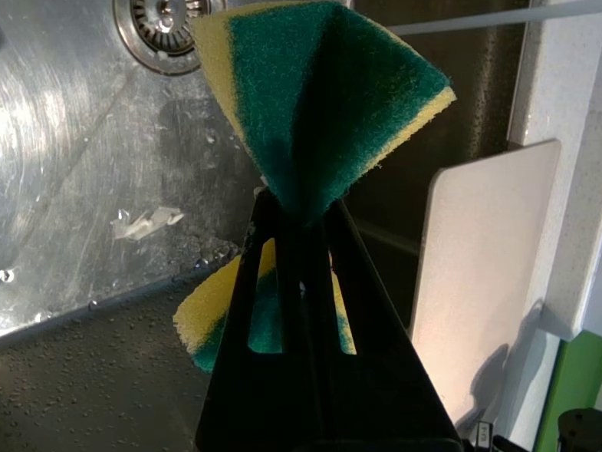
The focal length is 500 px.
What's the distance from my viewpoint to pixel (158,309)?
Somewhere near 47.4 cm.
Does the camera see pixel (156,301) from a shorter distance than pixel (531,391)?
yes
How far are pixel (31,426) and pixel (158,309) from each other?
Straight line: 15.9 cm.
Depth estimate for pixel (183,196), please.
It's 50.1 cm away.
